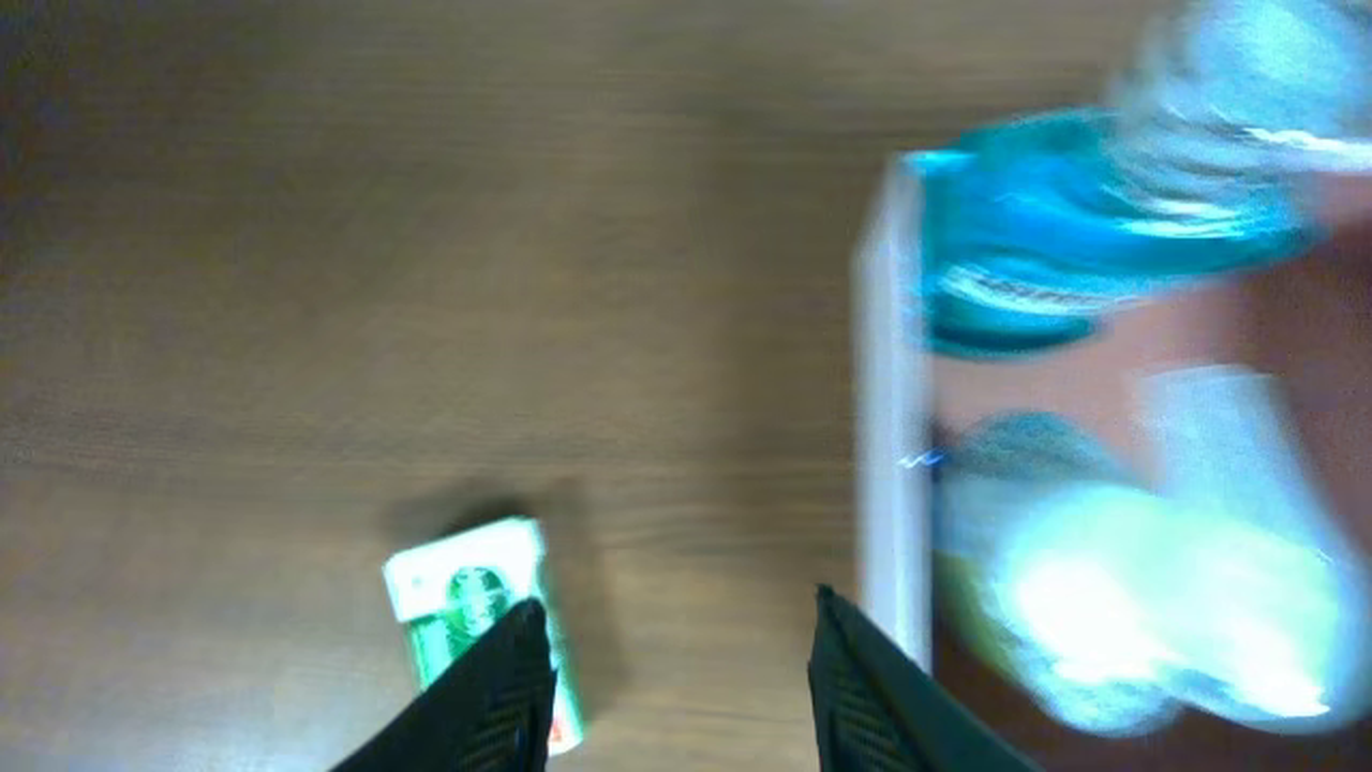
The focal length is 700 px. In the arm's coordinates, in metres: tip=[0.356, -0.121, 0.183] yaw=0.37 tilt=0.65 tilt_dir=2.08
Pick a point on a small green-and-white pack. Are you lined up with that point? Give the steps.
Small green-and-white pack: at (464, 590)
Where the gripper would land if lowered straight down: (734, 557)
Gap right in the image ≈ -0.102 m
Gap up in the image ≈ -0.013 m
Image right, in the arm's axes = (cos(yaw), sin(yaw)) = (cos(0.37), sin(0.37)) = (0.932, 0.362)
Image up, in the arm's axes = (-sin(yaw), cos(yaw)) = (-0.362, 0.932)
Move = gap right * image right + gap up * image up = -0.102 * (0.932, 0.362) + (-0.013) * (-0.362, 0.932) = (-0.090, -0.049) m
New position = tip + move = (0.356, -0.121) + (-0.090, -0.049) = (0.266, -0.170) m
Length of the move = sqrt((-0.090)^2 + (-0.049)^2) = 0.102 m
Lined up (within 0.02 m)? 0.102 >= 0.02, so no
